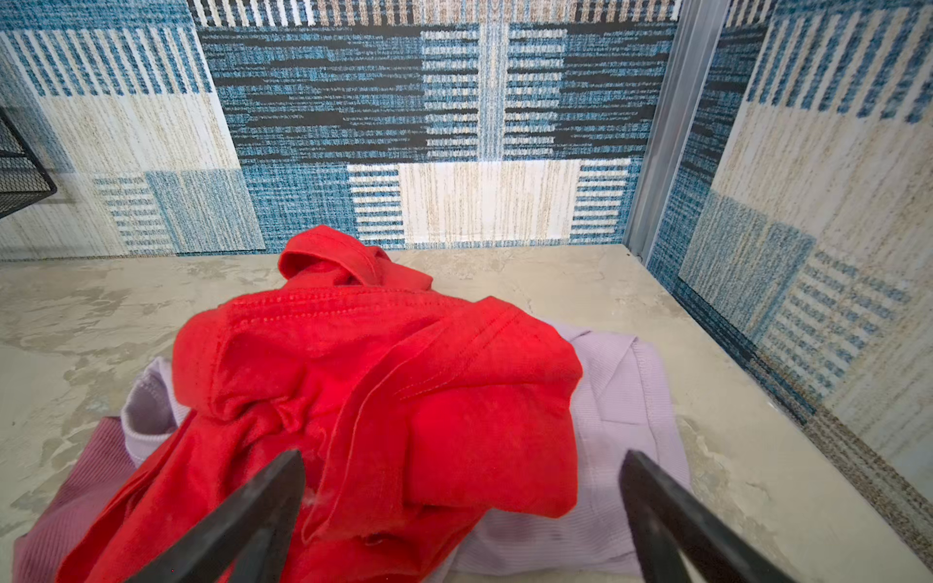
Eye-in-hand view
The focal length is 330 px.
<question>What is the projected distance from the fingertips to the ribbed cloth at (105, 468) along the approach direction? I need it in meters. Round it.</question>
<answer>about 0.07 m</answer>
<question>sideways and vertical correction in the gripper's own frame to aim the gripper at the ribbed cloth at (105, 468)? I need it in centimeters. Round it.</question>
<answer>left 21 cm, down 9 cm</answer>
